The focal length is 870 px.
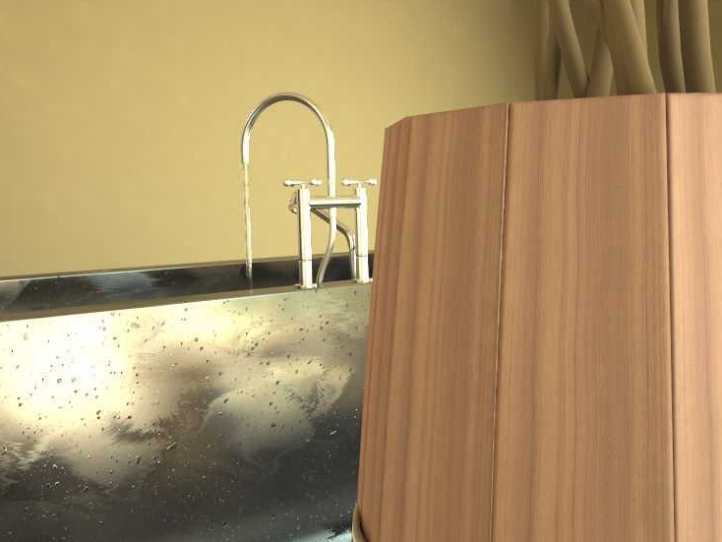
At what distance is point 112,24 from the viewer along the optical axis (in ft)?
16.8

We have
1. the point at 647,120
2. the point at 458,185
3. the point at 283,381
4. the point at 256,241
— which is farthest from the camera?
the point at 256,241

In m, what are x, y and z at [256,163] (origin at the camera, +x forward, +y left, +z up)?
(5.72, 0.68, 0.70)

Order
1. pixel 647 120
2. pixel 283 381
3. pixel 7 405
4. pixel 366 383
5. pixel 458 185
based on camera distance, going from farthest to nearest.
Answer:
1. pixel 283 381
2. pixel 7 405
3. pixel 366 383
4. pixel 458 185
5. pixel 647 120

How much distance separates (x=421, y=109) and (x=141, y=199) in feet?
7.61

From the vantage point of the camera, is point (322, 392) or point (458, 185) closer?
point (458, 185)

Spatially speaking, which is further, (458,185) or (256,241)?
(256,241)

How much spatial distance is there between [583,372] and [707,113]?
8 centimetres

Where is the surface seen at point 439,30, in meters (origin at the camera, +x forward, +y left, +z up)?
(6.62, -0.60, 1.83)

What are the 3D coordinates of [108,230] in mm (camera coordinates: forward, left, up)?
(5161, 1468, 236)

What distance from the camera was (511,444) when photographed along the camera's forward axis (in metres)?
0.27

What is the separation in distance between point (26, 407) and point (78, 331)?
6.5 inches

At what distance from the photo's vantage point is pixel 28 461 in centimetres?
163

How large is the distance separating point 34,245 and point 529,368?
5.01 metres

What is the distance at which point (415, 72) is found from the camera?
21.3 feet

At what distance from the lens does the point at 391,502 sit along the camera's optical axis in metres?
0.31

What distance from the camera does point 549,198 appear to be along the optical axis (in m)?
0.26

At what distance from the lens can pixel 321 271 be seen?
2.10m

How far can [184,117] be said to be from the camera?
541 cm

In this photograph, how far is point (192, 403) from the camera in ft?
5.97

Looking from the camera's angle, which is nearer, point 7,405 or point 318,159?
point 7,405

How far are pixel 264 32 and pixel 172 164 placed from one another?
3.59 feet

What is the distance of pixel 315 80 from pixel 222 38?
0.72m
